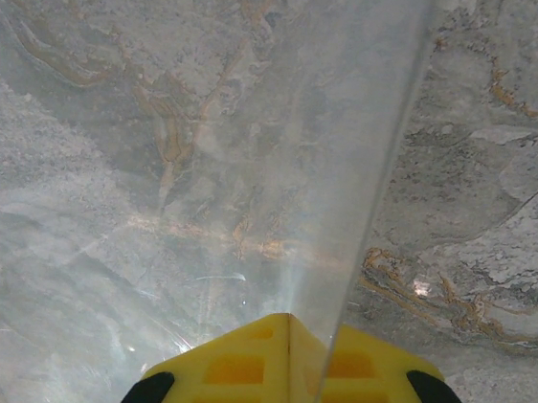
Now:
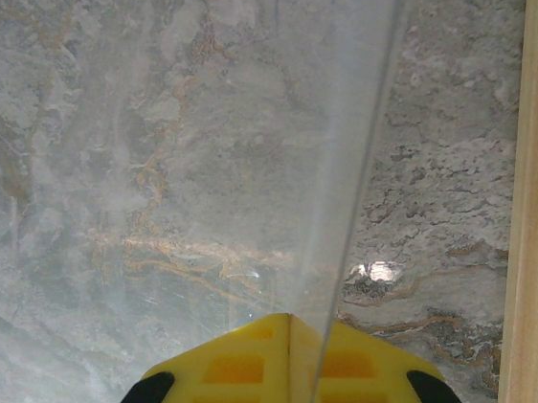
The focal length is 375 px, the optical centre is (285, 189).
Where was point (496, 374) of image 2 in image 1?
out of view
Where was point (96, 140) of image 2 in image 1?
[271, 114]
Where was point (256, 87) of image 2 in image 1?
[457, 76]
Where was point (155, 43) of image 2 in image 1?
[360, 22]
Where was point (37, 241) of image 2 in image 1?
[183, 209]
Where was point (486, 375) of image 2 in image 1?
out of view
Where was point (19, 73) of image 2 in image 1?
[211, 41]
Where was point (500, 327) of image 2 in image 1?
out of view
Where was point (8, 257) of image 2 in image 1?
[149, 221]
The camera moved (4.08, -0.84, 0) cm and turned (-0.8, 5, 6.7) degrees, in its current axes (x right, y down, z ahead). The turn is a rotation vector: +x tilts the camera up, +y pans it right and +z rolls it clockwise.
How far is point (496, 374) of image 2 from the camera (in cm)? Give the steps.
Match in image 1: out of view, so can't triangulate
Depth: about 13.1 cm
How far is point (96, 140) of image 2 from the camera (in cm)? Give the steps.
Match in image 1: (271, 114)
Lens distortion: small
Corrected for the turn = (271, 114) rotated by (0.8, -5, -6.7) degrees = (229, 112)
Shift in x = 229 - 96 = 133 px
Pixels from centre = 229 - 285 = -56 px
Depth = (focal length * move right - pixels from centre * move ahead) / shift = (375 * 4.08 - (-56) * 0) / 133 = (1530 - 0) / 133 = 1530 / 133 = 11.5 cm
